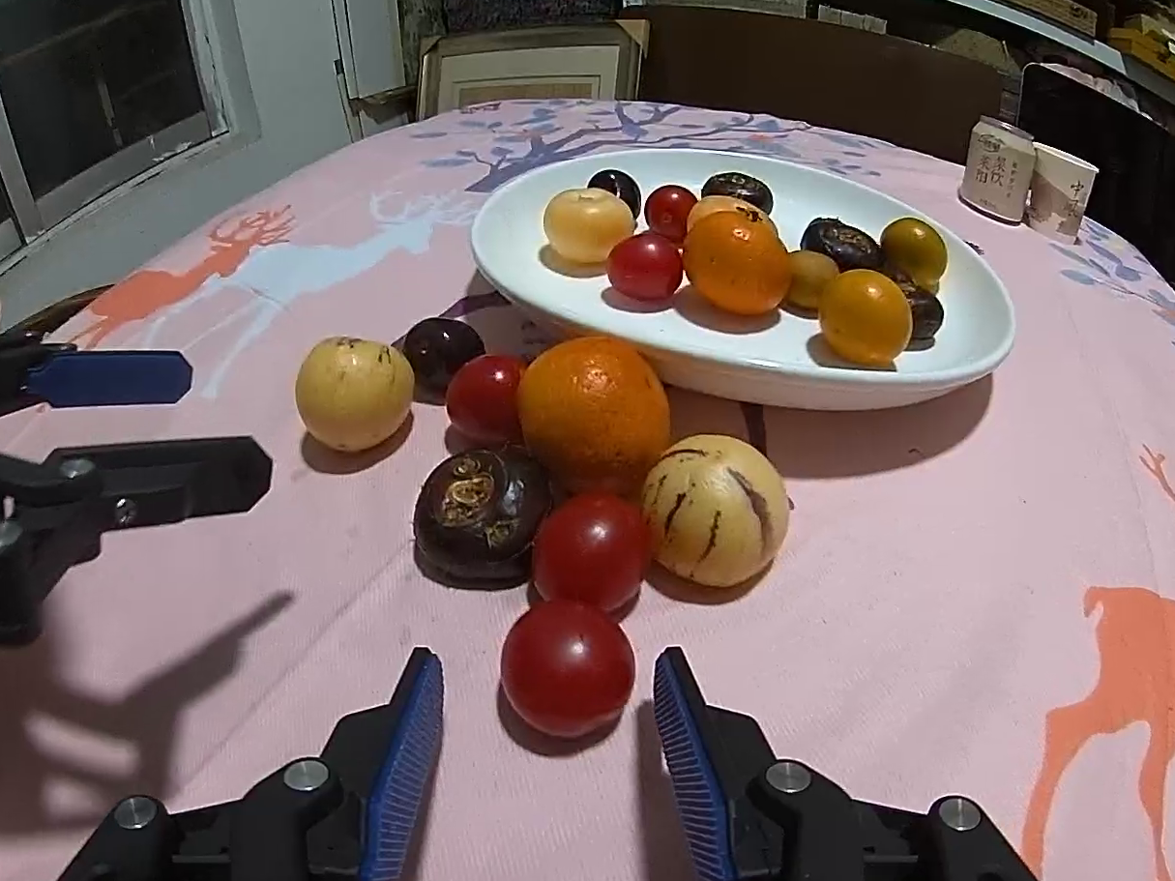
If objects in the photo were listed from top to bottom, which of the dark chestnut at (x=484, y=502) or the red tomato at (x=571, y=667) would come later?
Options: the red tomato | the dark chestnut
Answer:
the red tomato
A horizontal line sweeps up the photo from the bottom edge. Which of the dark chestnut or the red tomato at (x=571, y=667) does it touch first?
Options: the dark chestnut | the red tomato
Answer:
the red tomato
